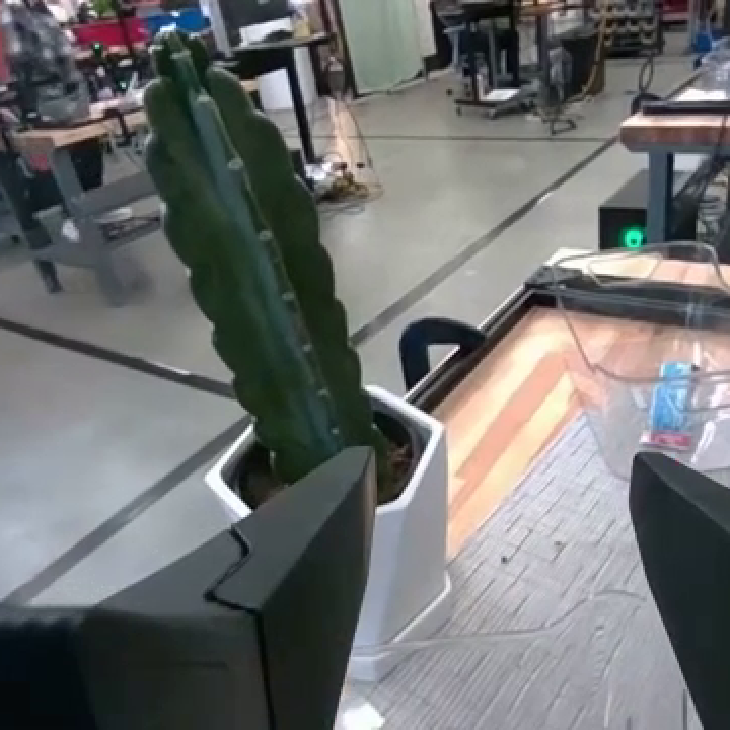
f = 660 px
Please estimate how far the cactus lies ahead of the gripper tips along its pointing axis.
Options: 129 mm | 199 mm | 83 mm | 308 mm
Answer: 199 mm
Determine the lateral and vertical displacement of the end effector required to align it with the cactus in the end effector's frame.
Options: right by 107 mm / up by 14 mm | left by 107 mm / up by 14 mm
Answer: left by 107 mm / up by 14 mm
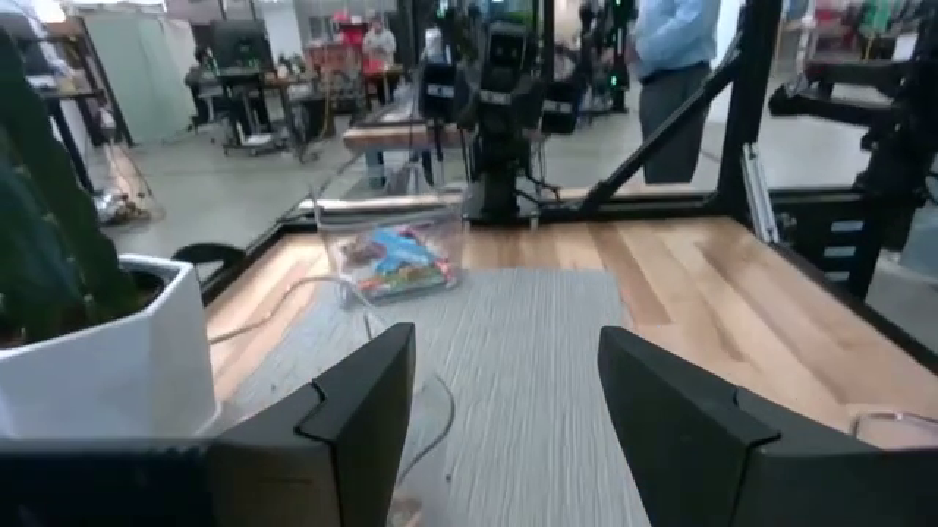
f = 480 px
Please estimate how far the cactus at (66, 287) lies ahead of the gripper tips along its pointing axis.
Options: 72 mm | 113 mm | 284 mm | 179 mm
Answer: 179 mm
